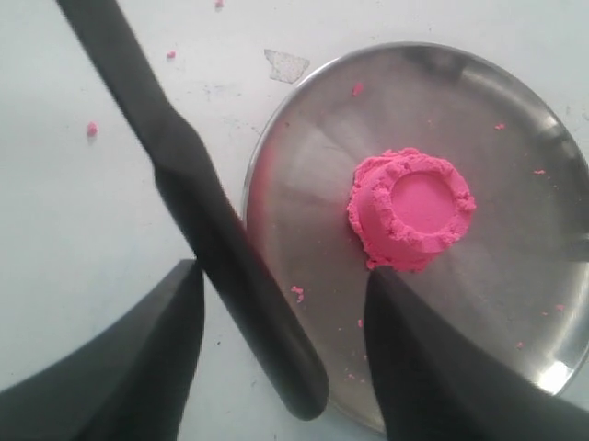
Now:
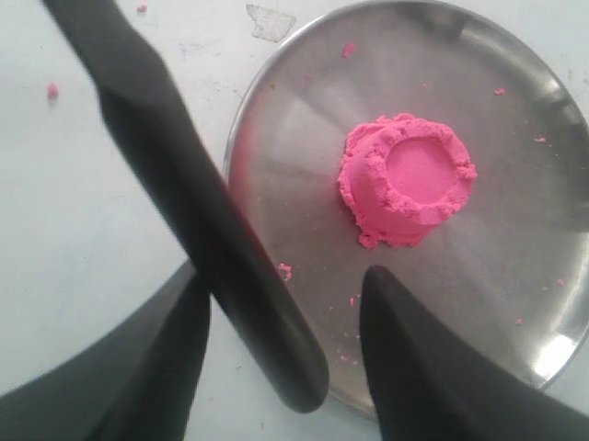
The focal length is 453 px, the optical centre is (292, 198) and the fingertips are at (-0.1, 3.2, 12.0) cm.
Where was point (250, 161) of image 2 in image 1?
[267, 190]
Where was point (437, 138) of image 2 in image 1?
[438, 172]
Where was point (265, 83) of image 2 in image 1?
[281, 121]
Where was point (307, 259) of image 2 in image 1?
[318, 283]
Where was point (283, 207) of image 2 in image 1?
[297, 233]
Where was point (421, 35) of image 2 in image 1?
[425, 76]
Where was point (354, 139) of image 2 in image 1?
[362, 171]
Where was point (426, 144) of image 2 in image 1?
[428, 178]
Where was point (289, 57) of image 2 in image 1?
[302, 97]
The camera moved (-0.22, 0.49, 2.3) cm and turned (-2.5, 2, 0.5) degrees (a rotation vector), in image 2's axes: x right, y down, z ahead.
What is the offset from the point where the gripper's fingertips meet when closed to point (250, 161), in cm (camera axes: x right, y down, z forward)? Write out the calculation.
Match in image 1: (267, 190)
Lens distortion: small
Corrected for the turn = (267, 190) rotated by (2.5, -2, -0.5) degrees = (251, 170)
Parallax in y = 170 - 161 = 9 px, too small to triangulate
Estimated depth: about 25.1 cm
Right of the camera = (x - centre x) * depth / focal length = (250 - 292) * 25.1 / 453 = -2.3 cm
Down from the camera = (y - centre y) * depth / focal length = (161 - 198) * 25.1 / 453 = -2.1 cm
Offset = (right, down, depth) - fingertips = (-2.3, -2.1, 25.1) - (-0.1, 3.2, 12.0) = (-2.2, -5.3, 13.1) cm
Between the fingers? no
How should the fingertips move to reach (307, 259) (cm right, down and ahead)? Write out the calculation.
Match in image 1: (318, 283)
Lens distortion: small
Corrected for the turn = (318, 283) rotated by (2.5, -2, -0.5) degrees = (303, 262)
Parallax in x = 303 - 307 = -4 px, too small to triangulate
Estimated depth: about 24.5 cm
Right of the camera = (x - centre x) * depth / focal length = (307 - 292) * 24.5 / 453 = 0.8 cm
Down from the camera = (y - centre y) * depth / focal length = (259 - 198) * 24.5 / 453 = 3.3 cm
Offset = (right, down, depth) - fingertips = (0.8, 3.3, 24.5) - (-0.1, 3.2, 12.0) = (0.9, 0.1, 12.5) cm
Between the fingers? no
